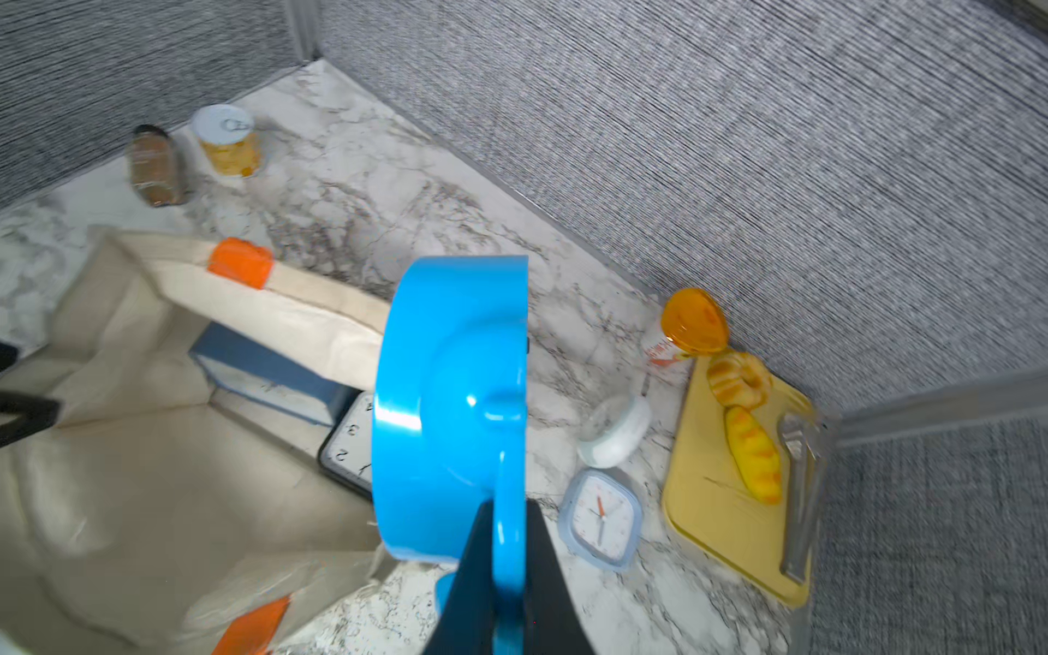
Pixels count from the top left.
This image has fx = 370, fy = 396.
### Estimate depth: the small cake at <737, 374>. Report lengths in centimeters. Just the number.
58.3

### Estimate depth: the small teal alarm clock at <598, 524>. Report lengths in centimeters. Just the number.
45.2

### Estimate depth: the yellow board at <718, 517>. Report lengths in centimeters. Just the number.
52.2

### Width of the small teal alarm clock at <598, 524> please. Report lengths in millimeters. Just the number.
103

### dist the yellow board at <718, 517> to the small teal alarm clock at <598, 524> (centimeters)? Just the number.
20.2

